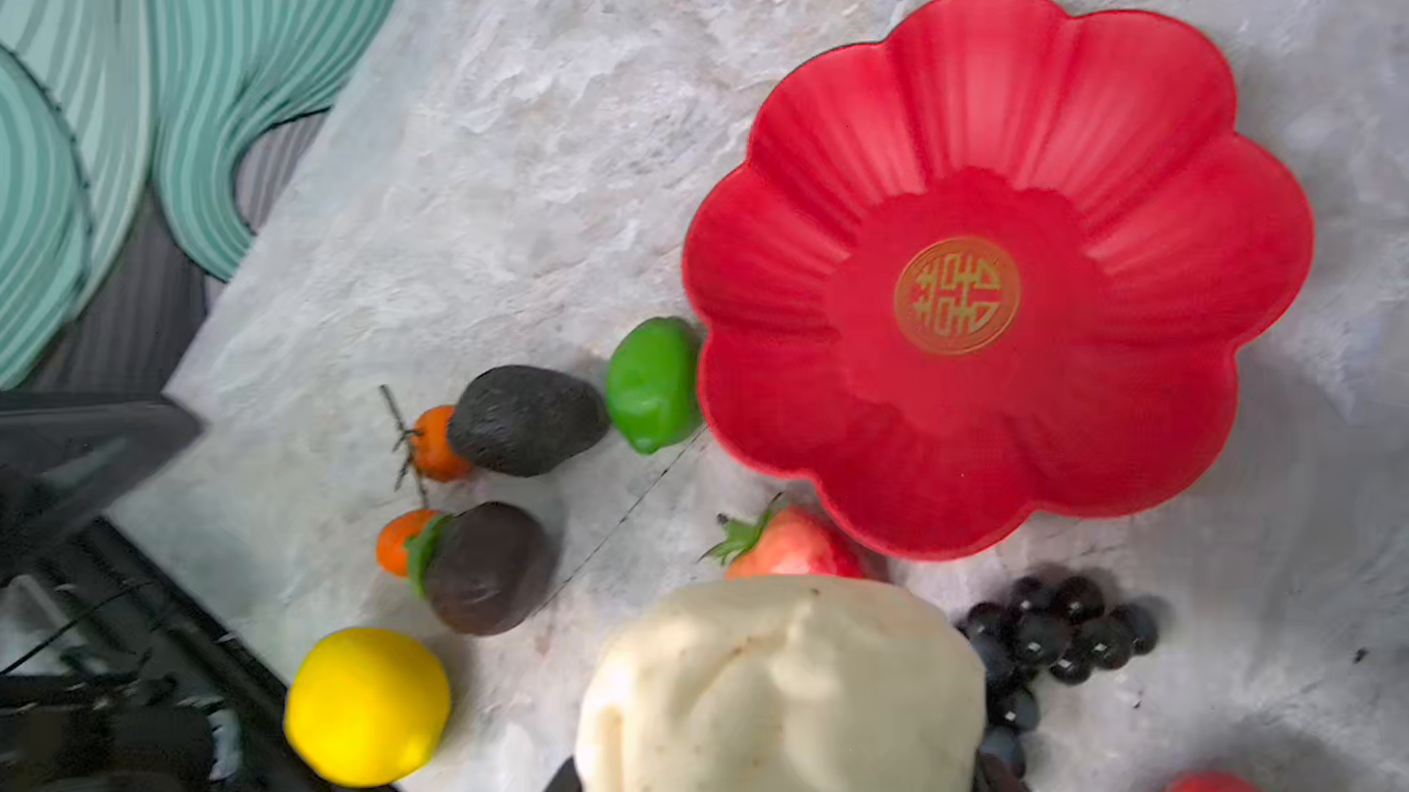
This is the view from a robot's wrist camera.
Verify: width of the red flower-shaped fruit bowl > 50 cm?
A. No
B. Yes
A. No
need distance the strawberry at x=787, y=543 to the red flower-shaped fruit bowl at x=997, y=249
A. 6.0 cm
B. 10.2 cm
C. 17.3 cm
C. 17.3 cm
Order the strawberry at x=787, y=543 and the red flower-shaped fruit bowl by distance to the camera: which is closest?
A. the red flower-shaped fruit bowl
B. the strawberry
B. the strawberry
